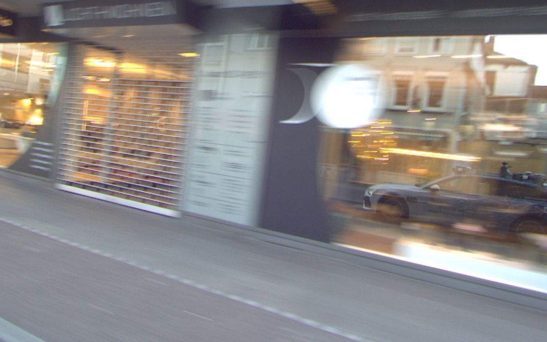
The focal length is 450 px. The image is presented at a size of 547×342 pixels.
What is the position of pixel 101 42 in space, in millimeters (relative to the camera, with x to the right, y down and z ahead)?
(-3342, -2411, 8573)

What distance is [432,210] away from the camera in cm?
946

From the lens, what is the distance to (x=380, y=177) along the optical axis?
12.1m

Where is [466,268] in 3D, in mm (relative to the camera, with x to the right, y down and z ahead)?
(2419, 1180, 5915)

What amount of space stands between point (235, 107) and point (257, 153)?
80 cm

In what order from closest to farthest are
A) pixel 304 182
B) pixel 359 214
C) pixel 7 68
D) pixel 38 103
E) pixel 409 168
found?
1. pixel 304 182
2. pixel 359 214
3. pixel 409 168
4. pixel 7 68
5. pixel 38 103

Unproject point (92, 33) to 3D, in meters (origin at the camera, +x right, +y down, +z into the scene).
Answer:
(-3.34, -2.45, 8.14)

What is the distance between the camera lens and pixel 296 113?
6.52 meters

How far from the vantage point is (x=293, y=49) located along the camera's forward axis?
6.58m

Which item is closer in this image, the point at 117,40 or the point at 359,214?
the point at 117,40

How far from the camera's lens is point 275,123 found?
6728mm

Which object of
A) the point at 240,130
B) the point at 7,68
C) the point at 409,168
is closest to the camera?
the point at 240,130

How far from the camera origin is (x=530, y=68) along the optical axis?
717 centimetres

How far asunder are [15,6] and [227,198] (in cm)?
586

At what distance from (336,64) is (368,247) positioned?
108 inches

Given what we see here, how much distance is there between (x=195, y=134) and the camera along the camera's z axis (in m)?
7.36

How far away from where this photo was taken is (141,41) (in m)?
8.42

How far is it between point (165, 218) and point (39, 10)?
4972 millimetres

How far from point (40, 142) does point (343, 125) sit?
652cm

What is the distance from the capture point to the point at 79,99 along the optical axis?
384 inches

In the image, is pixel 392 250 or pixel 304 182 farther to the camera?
pixel 392 250

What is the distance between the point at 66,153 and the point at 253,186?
4.54 metres
